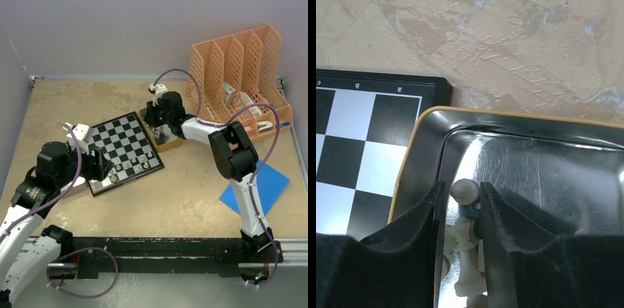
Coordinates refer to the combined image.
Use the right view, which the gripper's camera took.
### Is pixel x=430, y=203 more in the foreground than the pale chessman near x=465, y=188? Reply YES or NO.
YES

### Quick one: depth of the yellow-rimmed metal tray near x=573, y=167?
16.0 cm

### Pixel x=454, y=186 is how far from the camera?
17.2 cm

### How far does the camera sit from pixel x=576, y=103?
16.9 cm

